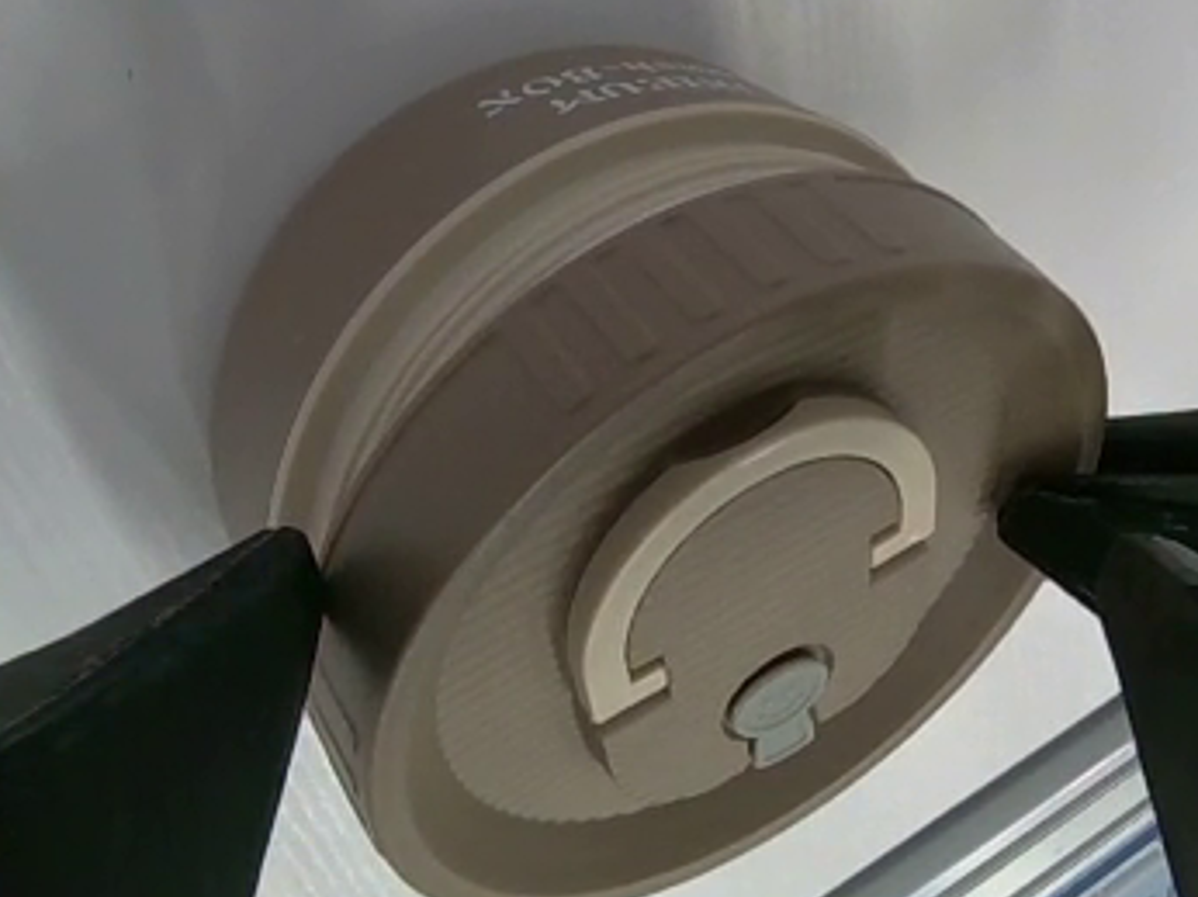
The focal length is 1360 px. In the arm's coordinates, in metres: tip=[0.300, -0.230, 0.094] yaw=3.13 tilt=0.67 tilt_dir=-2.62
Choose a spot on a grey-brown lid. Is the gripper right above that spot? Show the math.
Grey-brown lid: at (642, 400)
Going straight down, the gripper lands at: (680, 524)
Offset right in the image ≈ -0.005 m
Offset up in the image ≈ 0.019 m
Image right, in the arm's axes = (cos(yaw), sin(yaw)) = (cos(3.13), sin(3.13)) = (-1.000, 0.012)
Image up, in the arm's axes = (-sin(yaw), cos(yaw)) = (-0.012, -1.000)
Move = offset right × image right + offset up × image up = -0.005 × (-1.000, 0.012) + 0.019 × (-0.012, -1.000) = (0.005, -0.019) m
Target = tip + move = (0.300, -0.230) + (0.005, -0.019) = (0.305, -0.249) m
Distance to move = √(0.005² + (-0.019)²) = 0.01965 m
Lined up (within 0.02 m)? 0.01965 < 0.02, so yes
